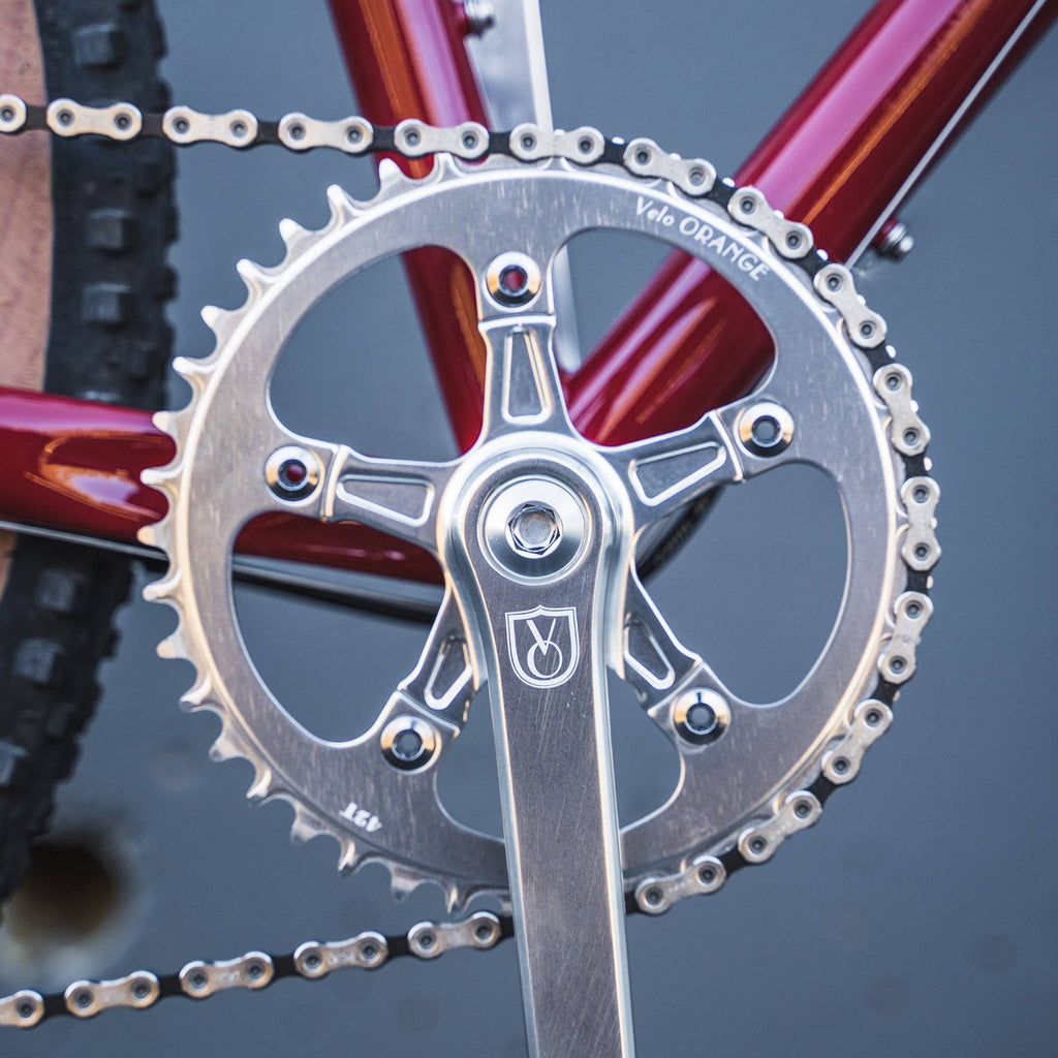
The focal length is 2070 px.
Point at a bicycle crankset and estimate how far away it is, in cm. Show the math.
Pixel: (556, 556)
Edges: (384, 168), (714, 885)
Size in pixels = √((714 - 384)² + (885 - 168)²) = 789 px
Actual size ≈ 17.4 cm
Depth = focal length × actual size / size in pixels = 2070 × 17.4 / 789 = 45.7 cm
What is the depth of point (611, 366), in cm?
49.3
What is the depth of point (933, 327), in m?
0.582
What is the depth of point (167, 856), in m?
0.561
